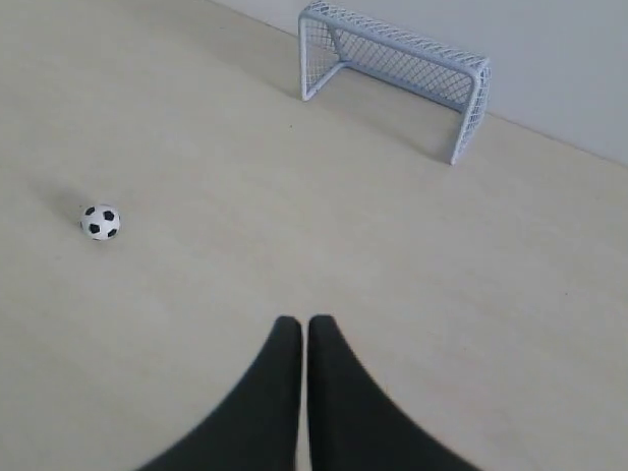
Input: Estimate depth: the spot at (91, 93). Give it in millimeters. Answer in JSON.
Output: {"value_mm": 625}
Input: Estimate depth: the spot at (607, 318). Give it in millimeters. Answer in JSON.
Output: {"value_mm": 449}
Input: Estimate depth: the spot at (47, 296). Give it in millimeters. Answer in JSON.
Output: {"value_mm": 464}
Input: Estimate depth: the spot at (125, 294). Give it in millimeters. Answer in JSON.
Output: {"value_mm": 464}
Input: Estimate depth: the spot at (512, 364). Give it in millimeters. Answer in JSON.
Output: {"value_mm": 426}
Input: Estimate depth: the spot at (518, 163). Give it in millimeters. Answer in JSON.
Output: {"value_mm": 553}
